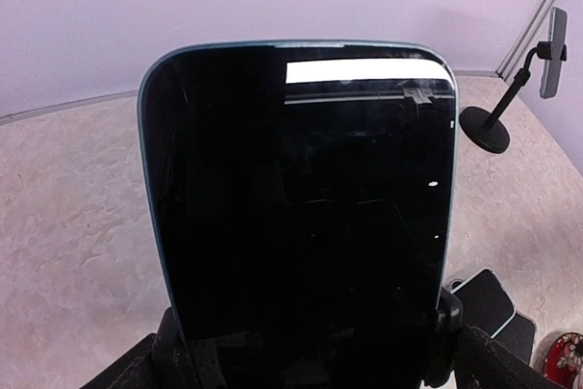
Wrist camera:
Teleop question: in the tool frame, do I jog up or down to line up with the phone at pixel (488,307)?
Down

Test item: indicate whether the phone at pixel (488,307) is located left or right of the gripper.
Right

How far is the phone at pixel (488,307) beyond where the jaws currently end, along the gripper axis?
179 millimeters

